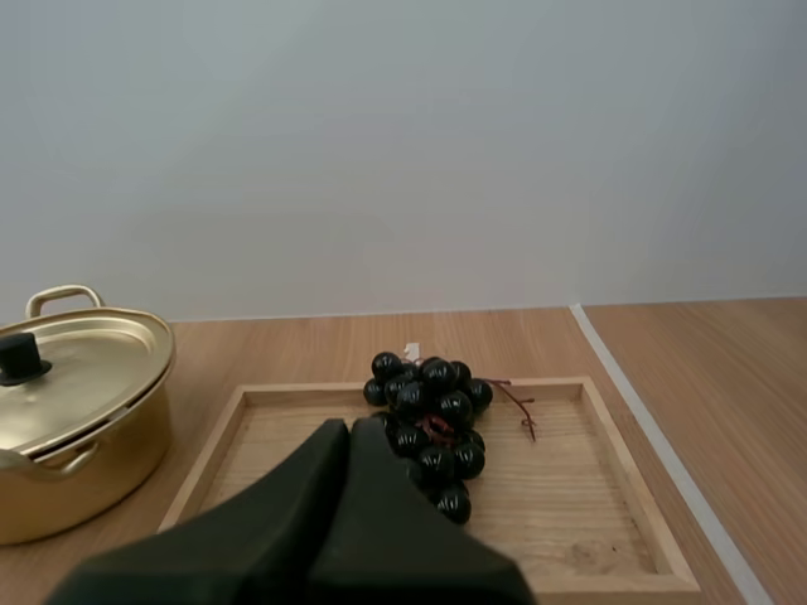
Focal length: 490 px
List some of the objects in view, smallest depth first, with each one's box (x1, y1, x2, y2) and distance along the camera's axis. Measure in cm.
gold metal pot: [0, 285, 175, 544], 26.8 cm
wooden tray: [159, 378, 700, 605], 27.4 cm
black grape bunch: [363, 352, 493, 524], 29.7 cm

